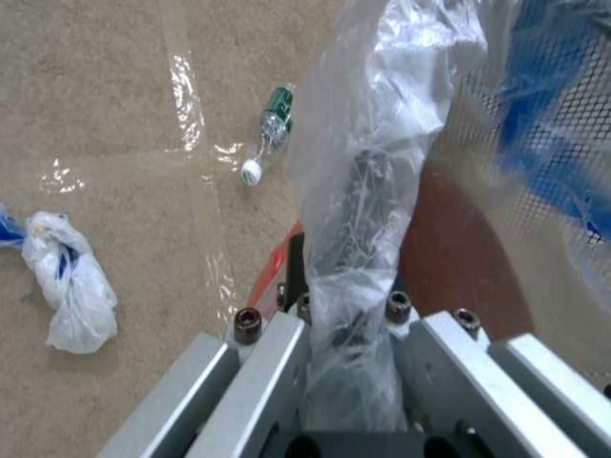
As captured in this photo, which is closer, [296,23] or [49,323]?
[49,323]

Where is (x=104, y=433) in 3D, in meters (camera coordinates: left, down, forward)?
(0.233, 0.181, 0.360)

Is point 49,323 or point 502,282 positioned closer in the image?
point 502,282

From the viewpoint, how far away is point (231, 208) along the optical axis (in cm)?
50.7

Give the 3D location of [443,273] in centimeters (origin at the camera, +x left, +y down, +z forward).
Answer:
(-9.5, 2.4, 21.3)

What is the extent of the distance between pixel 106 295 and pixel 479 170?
1.320 ft

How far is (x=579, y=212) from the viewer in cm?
17.4

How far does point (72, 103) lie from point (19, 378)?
0.296 meters

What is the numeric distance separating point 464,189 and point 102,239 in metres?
0.441

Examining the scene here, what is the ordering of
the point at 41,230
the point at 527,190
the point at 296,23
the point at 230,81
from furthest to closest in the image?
the point at 296,23, the point at 230,81, the point at 41,230, the point at 527,190

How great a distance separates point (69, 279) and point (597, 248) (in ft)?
1.577

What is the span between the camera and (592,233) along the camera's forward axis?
0.171 metres

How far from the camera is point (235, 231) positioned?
1.630 feet

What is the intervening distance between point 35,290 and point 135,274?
0.356 feet

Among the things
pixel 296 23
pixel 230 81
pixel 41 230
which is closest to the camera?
pixel 41 230

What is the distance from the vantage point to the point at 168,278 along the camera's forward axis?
438mm

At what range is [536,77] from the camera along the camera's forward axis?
6.33 inches

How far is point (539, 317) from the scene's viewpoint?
7.51 inches

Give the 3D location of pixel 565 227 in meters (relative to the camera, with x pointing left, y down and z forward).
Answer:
(-0.152, 0.000, 0.179)

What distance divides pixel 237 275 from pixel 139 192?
6.76 inches

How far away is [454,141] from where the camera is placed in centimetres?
19.3

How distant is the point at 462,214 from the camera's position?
20.8 cm

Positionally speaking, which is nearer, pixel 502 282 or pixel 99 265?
pixel 502 282
